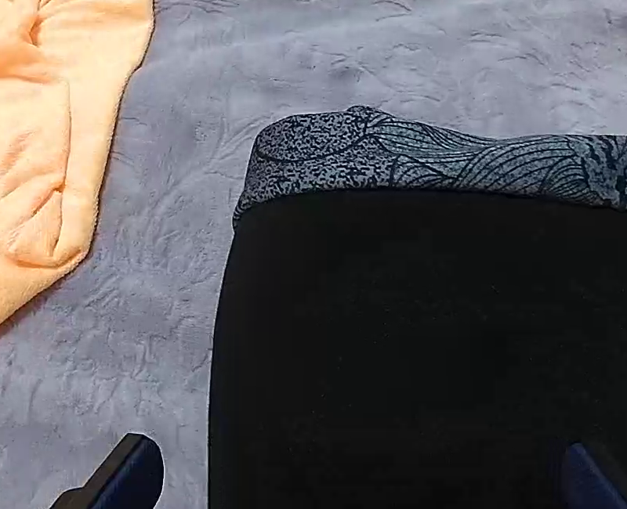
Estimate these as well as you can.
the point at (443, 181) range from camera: 16 centimetres
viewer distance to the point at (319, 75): 25 centimetres
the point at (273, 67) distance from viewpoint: 26 centimetres
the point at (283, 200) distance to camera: 17 centimetres
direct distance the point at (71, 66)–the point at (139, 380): 20 centimetres
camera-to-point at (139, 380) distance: 20 centimetres
